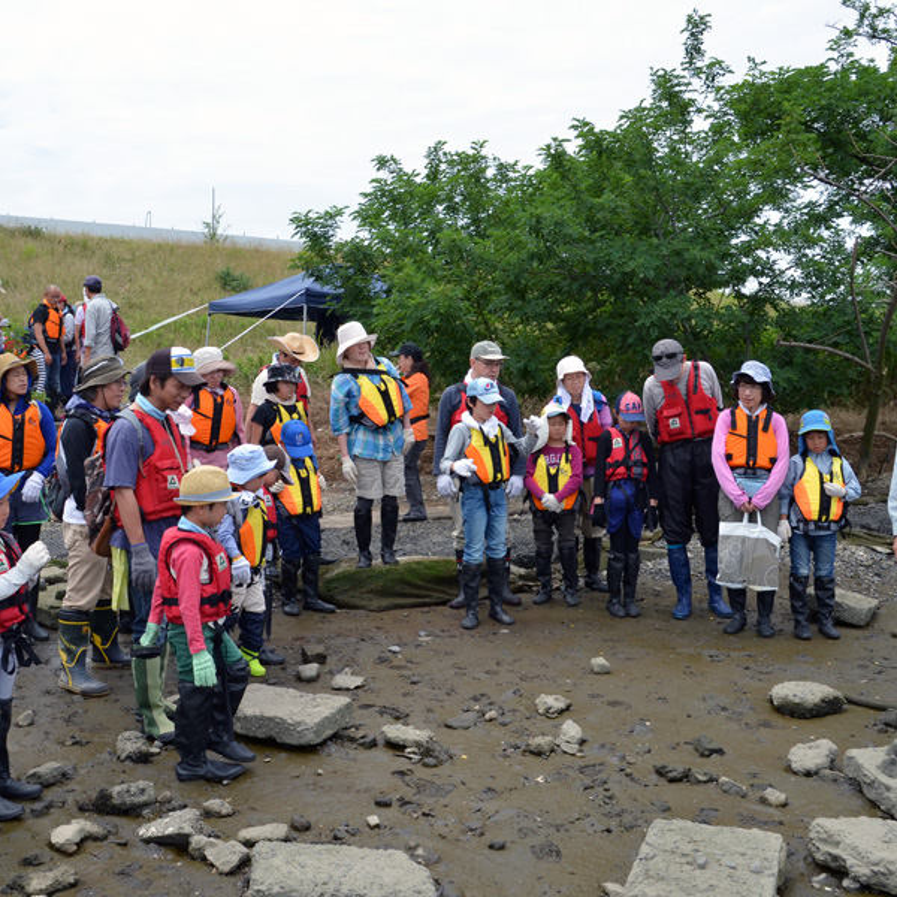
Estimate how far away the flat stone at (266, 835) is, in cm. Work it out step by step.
Edge pixels: (236, 838), (290, 830)
Actual size ≈ 24.2 cm
Size in pixels = sqrt((290 - 236)^2 + (838 - 830)^2) = 55 px
Focal length ≈ 970 px
Depth = focal length * actual size / size in pixels = 970 * 24.2 / 55 = 426.8 cm
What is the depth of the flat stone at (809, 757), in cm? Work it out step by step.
Edge pixels: (787, 764), (838, 751)
Actual size ≈ 27.7 cm
Size in pixels = sqrt((838 - 787)^2 + (764 - 751)^2) = 53 px
Depth = focal length * actual size / size in pixels = 970 * 27.7 / 53 = 507.0 cm
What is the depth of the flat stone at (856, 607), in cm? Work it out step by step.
Edge pixels: (835, 597), (878, 608)
Actual size ≈ 35.0 cm
Size in pixels = sqrt((878 - 835)^2 + (608 - 597)^2) = 44 px
Depth = focal length * actual size / size in pixels = 970 * 35.0 / 44 = 771.6 cm
